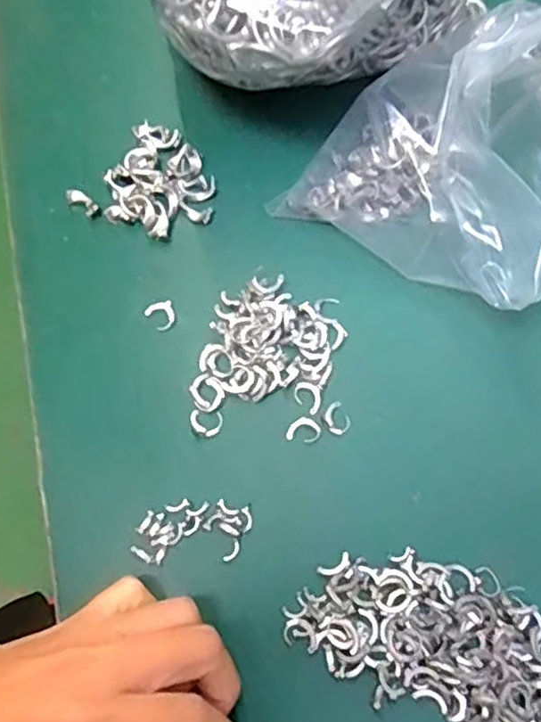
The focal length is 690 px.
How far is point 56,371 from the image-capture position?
0.325 m

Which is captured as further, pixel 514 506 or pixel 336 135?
pixel 336 135

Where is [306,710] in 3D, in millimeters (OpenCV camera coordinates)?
(14, 136, 264)

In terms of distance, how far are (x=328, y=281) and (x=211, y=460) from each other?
0.099 meters

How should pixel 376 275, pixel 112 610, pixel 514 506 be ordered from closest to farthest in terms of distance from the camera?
1. pixel 112 610
2. pixel 514 506
3. pixel 376 275

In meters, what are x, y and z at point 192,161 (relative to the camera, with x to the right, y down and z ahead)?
(-0.039, -0.100, 0.348)

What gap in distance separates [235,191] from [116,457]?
0.467 feet

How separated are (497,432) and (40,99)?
288 mm

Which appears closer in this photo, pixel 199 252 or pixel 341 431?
pixel 341 431

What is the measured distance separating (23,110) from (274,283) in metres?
0.171

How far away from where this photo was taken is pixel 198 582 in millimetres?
283

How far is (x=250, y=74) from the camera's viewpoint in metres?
0.294

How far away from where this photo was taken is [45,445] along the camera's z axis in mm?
312

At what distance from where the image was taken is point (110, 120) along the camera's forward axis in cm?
35.8

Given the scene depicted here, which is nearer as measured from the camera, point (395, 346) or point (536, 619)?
point (536, 619)

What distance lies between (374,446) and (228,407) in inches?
2.62

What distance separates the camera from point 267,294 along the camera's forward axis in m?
0.318

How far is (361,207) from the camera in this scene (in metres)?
0.325

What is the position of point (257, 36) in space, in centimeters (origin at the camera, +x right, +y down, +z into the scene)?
(-0.5, -12.4, 26.7)

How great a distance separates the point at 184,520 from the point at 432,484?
0.350 feet

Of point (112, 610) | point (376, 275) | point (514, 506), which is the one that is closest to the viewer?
point (112, 610)

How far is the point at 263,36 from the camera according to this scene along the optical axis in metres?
0.269

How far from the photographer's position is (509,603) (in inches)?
10.53
